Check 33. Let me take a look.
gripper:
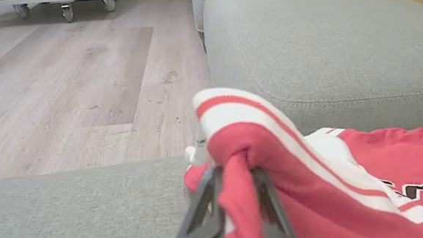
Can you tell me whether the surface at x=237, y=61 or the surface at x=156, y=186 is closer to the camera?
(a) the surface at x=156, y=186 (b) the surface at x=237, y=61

(a) the surface at x=156, y=186

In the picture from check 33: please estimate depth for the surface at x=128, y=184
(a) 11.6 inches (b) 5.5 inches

(a) 11.6 inches

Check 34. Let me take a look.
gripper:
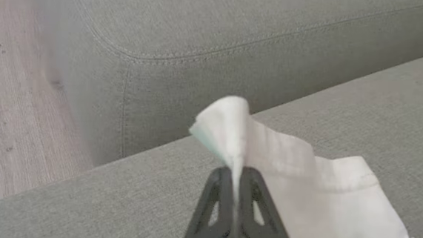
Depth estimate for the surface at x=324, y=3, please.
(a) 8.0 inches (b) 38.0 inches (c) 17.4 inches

(c) 17.4 inches

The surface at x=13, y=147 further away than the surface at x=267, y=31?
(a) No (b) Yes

(b) Yes

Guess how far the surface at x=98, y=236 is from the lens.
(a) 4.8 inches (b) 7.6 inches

(b) 7.6 inches

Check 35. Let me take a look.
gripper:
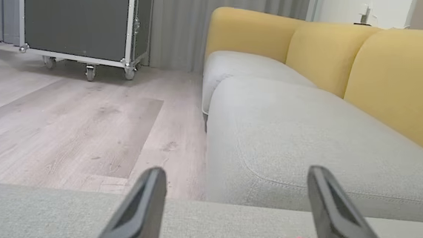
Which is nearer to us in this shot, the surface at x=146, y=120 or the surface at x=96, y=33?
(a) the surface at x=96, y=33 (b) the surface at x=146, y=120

(b) the surface at x=146, y=120

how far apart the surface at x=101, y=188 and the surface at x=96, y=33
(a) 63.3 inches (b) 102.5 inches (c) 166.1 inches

(a) 63.3 inches

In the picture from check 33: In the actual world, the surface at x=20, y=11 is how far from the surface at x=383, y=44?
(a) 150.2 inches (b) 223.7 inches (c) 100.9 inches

(c) 100.9 inches

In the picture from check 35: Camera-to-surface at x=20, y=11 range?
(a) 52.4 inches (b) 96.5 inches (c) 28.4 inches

(b) 96.5 inches

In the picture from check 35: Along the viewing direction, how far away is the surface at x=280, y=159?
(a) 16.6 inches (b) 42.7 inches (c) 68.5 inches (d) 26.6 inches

(d) 26.6 inches

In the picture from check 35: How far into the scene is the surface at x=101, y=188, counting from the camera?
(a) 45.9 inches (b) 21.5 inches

(a) 45.9 inches

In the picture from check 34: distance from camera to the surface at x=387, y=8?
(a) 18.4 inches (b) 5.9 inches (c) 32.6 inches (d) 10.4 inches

(a) 18.4 inches

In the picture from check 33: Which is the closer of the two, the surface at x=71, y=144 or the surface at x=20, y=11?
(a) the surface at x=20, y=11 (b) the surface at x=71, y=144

(b) the surface at x=71, y=144

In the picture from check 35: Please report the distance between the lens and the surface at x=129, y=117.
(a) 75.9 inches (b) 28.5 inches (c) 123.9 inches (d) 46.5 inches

(a) 75.9 inches

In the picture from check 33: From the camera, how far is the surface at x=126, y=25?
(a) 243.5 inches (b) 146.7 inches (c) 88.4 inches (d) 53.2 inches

(c) 88.4 inches

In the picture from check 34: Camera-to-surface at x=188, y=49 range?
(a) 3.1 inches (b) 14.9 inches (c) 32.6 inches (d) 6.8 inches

(b) 14.9 inches

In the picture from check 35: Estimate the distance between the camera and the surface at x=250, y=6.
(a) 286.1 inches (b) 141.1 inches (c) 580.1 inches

(b) 141.1 inches

